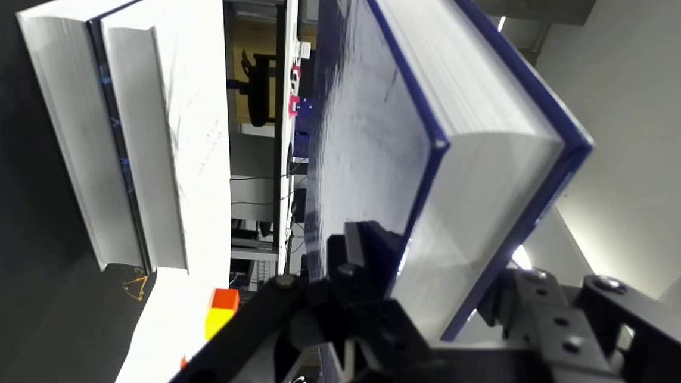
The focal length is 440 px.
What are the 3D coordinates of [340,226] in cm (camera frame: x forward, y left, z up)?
(19.8, 0.0, -1.6)

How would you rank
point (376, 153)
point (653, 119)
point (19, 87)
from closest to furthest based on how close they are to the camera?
point (376, 153)
point (19, 87)
point (653, 119)

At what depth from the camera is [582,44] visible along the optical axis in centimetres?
271.4

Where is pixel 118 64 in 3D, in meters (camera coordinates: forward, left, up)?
(0.290, 0.149, 0.085)

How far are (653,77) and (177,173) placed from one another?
2.544 metres

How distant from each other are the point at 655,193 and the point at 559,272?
0.692 m

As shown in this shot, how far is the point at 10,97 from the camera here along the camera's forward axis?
0.907ft

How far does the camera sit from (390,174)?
0.121 meters

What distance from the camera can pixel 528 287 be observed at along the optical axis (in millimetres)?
118

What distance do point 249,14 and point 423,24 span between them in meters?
2.920

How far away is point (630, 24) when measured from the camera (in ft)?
7.736

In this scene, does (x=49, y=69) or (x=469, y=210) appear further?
(x=49, y=69)

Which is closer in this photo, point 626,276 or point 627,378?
point 627,378

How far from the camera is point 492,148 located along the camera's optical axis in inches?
3.76

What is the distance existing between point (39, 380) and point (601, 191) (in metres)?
2.710

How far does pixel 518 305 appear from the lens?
0.112 m

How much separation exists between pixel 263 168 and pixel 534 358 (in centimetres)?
220.4

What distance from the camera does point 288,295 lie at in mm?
110

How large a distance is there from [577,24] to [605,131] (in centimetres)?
77.3

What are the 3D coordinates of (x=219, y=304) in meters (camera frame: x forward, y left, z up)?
(0.962, 0.271, -0.253)

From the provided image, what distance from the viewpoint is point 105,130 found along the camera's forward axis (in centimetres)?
31.7

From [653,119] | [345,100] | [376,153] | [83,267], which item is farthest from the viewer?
[653,119]

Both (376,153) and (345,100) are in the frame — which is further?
(345,100)
